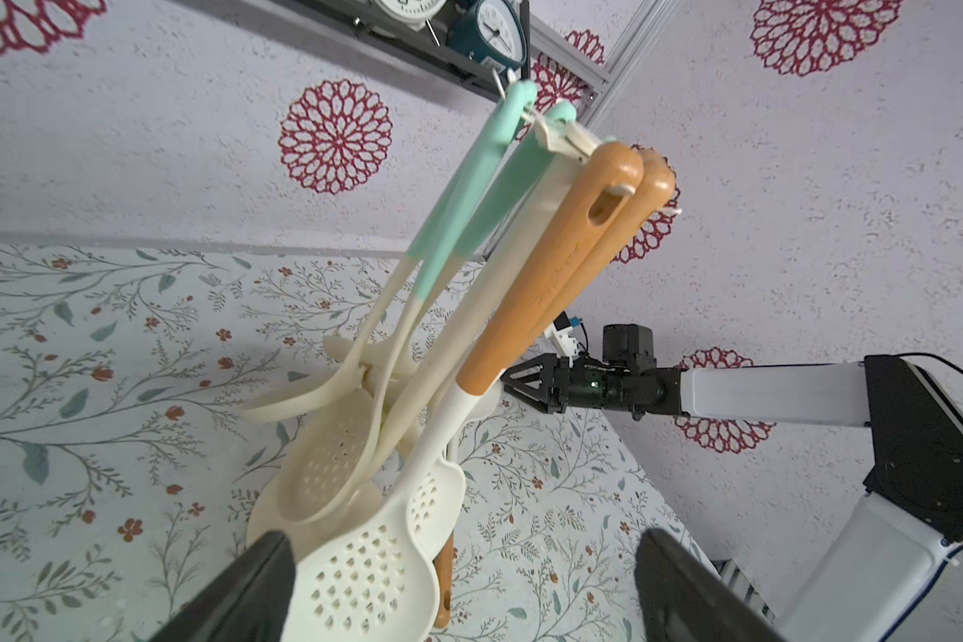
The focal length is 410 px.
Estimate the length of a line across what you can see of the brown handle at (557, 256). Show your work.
Physical size ≈ 12.6 cm
Endpoints: (470, 394), (628, 147)
Size in pixels = √((628 − 470)² + (394 − 147)²) = 293 px
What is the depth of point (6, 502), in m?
0.306
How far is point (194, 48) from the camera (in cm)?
43.0
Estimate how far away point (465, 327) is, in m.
0.236
